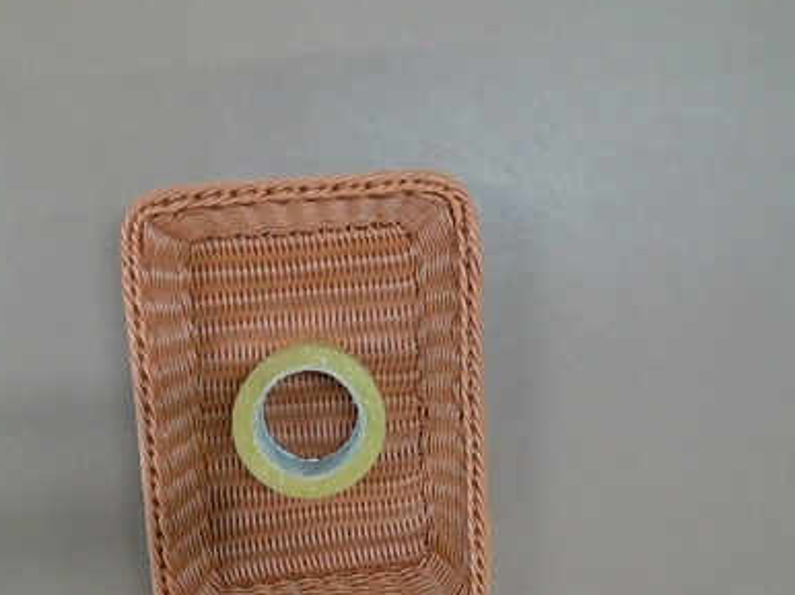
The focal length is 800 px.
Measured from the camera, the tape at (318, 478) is 596mm away.
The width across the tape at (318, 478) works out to 112mm.
